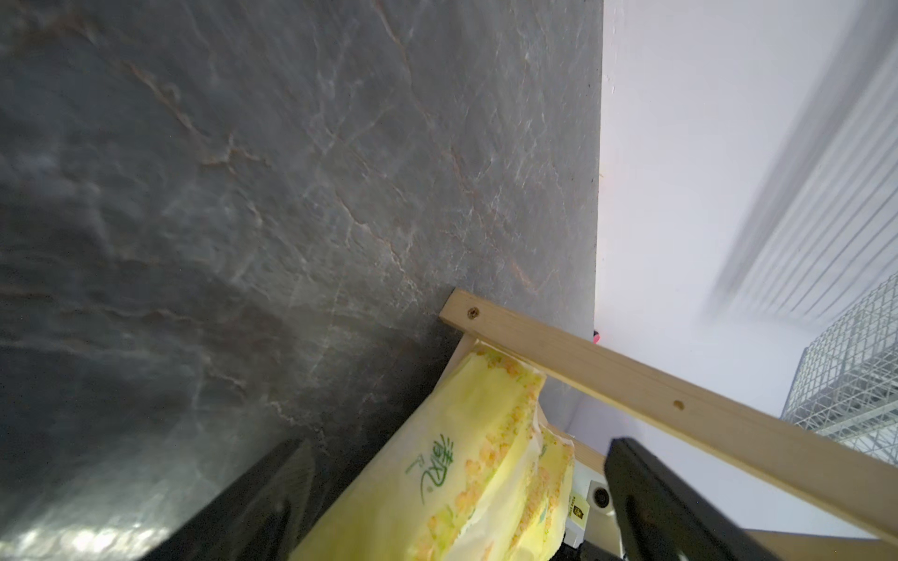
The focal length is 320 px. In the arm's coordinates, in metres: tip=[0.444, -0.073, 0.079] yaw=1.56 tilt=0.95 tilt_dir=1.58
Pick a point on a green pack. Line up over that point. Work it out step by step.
Green pack: pixel (437, 476)
Spot straight below the gripper: (329, 370)
Offset right in the image ≈ 0.005 m
Offset up in the image ≈ -0.026 m
Image right, in the arm's axes = (cos(yaw), sin(yaw)) = (cos(1.56), sin(1.56)) = (0.011, 1.000)
Image up, in the arm's axes = (-sin(yaw), cos(yaw)) = (-1.000, 0.011)
Move = offset right × image right + offset up × image up = 0.005 × (0.011, 1.000) + (-0.026) × (-1.000, 0.011) = (0.026, 0.005) m
New position = tip + move = (0.444, -0.073) + (0.026, 0.005) = (0.470, -0.068) m
Length of the move = √(0.026² + 0.005²) = 0.026 m
Lined up before moving (within 0.02 m)? 0.026 ≥ 0.02, so no
